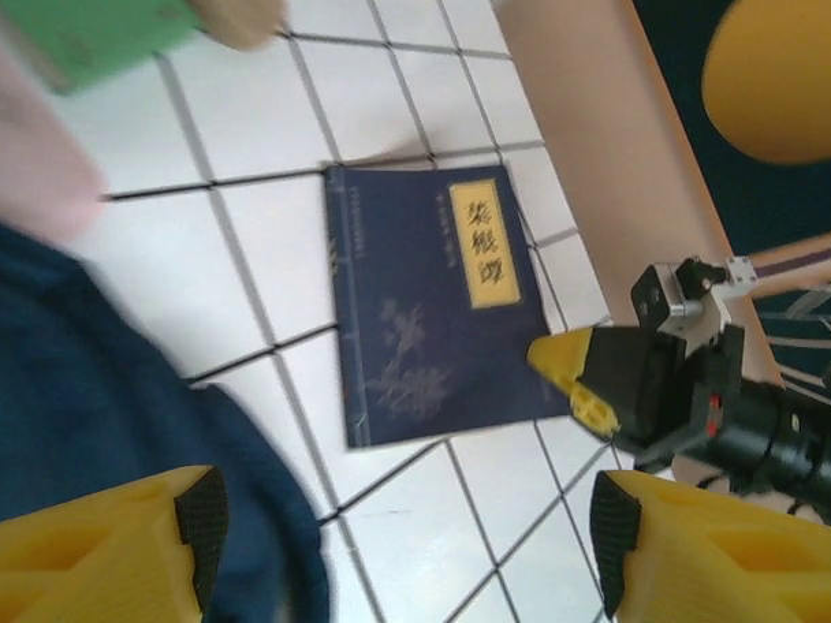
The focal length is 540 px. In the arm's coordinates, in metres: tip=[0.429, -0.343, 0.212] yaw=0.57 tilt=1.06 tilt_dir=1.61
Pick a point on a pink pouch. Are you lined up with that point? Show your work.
Pink pouch: at (21, 160)
Spot straight below the gripper: (97, 507)
Error right in the picture ≈ -0.063 m
Error up in the picture ≈ 0.132 m
Picture right, in the arm's axes = (cos(yaw), sin(yaw)) = (cos(0.57), sin(0.57)) = (0.842, 0.540)
Picture up, in the arm's axes = (-sin(yaw), cos(yaw)) = (-0.540, 0.842)
Move = error right · picture right + error up · picture up = -0.063 · (0.842, 0.540) + 0.132 · (-0.540, 0.842) = (-0.124, 0.077) m
Target = tip + move = (0.429, -0.343) + (-0.124, 0.077) = (0.305, -0.266) m
Length of the move = √((-0.124)² + 0.077²) = 0.146 m
Lined up (within 0.02 m)? 0.146 ≥ 0.02, so no
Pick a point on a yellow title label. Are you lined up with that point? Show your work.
Yellow title label: at (485, 246)
Spot straight below the gripper: (97, 507)
Error right in the picture ≈ 0.187 m
Error up in the picture ≈ 0.163 m
Picture right, in the arm's axes = (cos(yaw), sin(yaw)) = (cos(0.57), sin(0.57)) = (0.842, 0.540)
Picture up, in the arm's axes = (-sin(yaw), cos(yaw)) = (-0.540, 0.842)
Move = error right · picture right + error up · picture up = 0.187 · (0.842, 0.540) + 0.163 · (-0.540, 0.842) = (0.069, 0.238) m
Target = tip + move = (0.429, -0.343) + (0.069, 0.238) = (0.498, -0.105) m
Length of the move = √(0.069² + 0.238²) = 0.248 m
Lined up (within 0.02 m)? 0.248 ≥ 0.02, so no
